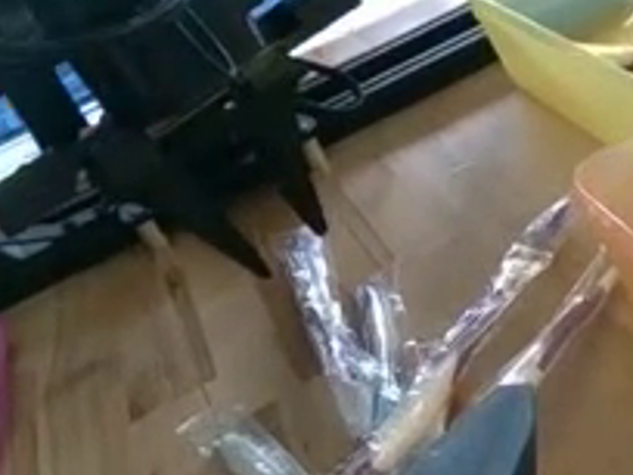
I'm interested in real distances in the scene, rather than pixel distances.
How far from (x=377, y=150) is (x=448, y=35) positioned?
122mm

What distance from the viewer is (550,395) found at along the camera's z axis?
14.74 inches

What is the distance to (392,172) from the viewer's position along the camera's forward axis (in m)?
0.582

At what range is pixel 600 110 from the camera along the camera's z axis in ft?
1.582

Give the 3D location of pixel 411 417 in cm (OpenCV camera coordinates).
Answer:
(3.5, 6.6, 36.8)

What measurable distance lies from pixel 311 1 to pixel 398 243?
0.419 feet

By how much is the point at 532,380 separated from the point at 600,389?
0.093ft

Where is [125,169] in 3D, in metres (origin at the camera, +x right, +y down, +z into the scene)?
(-0.074, -0.028, 0.438)

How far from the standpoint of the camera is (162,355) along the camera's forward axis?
0.523 m

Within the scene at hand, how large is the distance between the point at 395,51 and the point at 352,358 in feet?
1.042

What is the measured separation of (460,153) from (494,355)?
7.60 inches

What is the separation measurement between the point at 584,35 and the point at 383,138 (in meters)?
0.142

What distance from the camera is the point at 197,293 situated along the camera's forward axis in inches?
22.06

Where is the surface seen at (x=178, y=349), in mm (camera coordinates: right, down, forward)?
(-64, 55, 523)

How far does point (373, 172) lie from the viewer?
592 mm

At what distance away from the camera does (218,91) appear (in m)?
0.445

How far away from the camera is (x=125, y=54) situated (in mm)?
409

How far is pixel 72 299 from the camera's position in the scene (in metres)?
0.617
